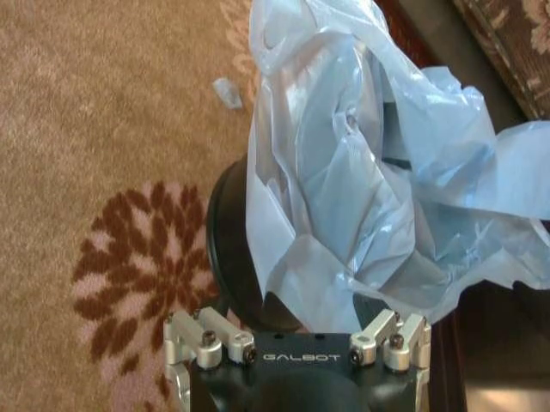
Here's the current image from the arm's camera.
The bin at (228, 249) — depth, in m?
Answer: I'd estimate 0.390 m.
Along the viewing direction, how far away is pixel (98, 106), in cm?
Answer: 36.5 cm, roughly.
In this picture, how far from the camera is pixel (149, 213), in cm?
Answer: The camera is 36.6 cm from pixel (149, 213).
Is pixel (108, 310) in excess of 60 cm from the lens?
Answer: No.
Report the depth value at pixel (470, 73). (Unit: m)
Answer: About 0.802 m from the camera.
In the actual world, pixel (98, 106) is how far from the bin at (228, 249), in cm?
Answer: Estimated: 22.2 cm.
